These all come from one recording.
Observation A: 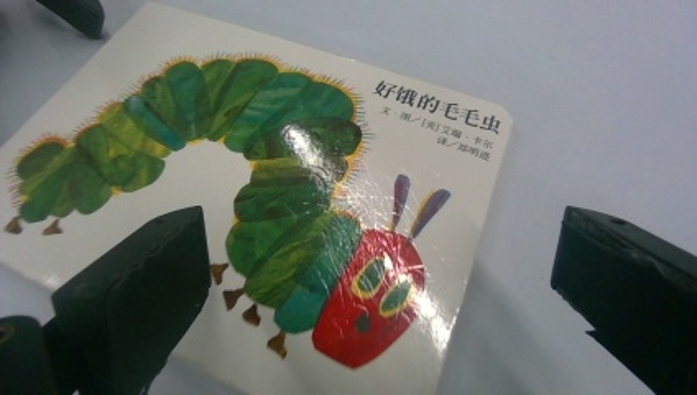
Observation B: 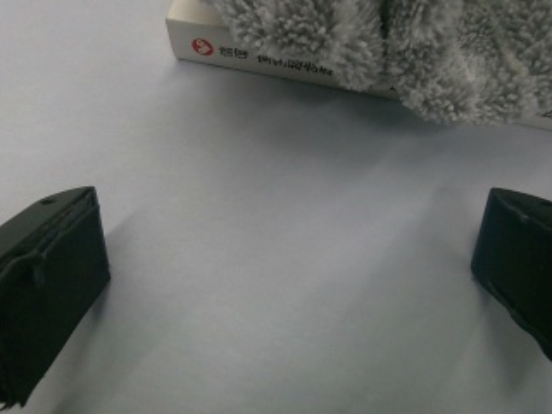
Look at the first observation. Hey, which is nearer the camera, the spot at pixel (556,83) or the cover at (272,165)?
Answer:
The cover at (272,165).
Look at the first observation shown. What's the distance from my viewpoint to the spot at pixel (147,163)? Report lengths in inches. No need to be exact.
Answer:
Depth: 5 in.
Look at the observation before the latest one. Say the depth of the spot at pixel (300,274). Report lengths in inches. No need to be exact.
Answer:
That's 5 in.
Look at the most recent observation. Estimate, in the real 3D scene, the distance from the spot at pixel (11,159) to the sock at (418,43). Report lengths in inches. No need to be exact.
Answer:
Approximately 5 in.
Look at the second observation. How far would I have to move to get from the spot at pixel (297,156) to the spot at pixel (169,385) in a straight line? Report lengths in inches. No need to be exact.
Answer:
The distance is about 3 in.
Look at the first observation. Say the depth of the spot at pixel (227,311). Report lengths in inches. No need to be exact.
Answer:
4 in or so.
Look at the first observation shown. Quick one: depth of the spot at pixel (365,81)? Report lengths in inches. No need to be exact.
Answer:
6 in.
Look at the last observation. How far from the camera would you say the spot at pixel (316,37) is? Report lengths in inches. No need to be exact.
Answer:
I'd say 3 in.
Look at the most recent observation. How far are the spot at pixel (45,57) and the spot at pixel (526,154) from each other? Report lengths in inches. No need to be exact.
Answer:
I'd say 6 in.
